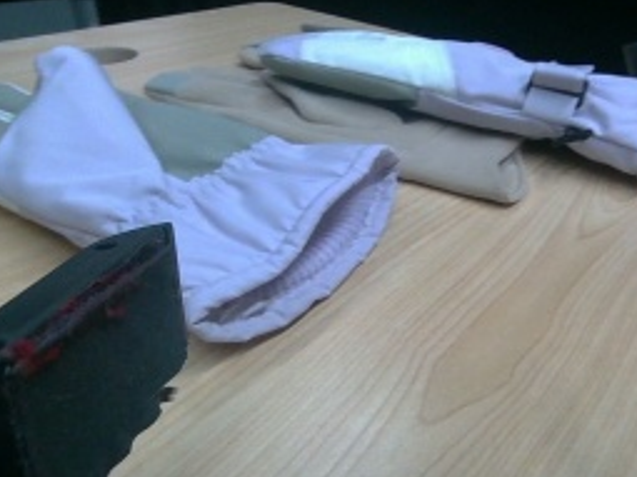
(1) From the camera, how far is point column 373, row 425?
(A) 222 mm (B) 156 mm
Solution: (B) 156 mm
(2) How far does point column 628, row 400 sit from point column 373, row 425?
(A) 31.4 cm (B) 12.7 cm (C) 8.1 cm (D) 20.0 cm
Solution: (C) 8.1 cm
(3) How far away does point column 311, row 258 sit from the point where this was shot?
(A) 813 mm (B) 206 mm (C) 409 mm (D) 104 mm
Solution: (B) 206 mm
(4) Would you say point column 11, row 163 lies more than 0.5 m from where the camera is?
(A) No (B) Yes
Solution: (A) No
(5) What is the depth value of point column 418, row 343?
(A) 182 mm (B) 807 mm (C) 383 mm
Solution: (A) 182 mm
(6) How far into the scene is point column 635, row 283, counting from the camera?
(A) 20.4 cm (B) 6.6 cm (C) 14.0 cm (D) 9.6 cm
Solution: (A) 20.4 cm
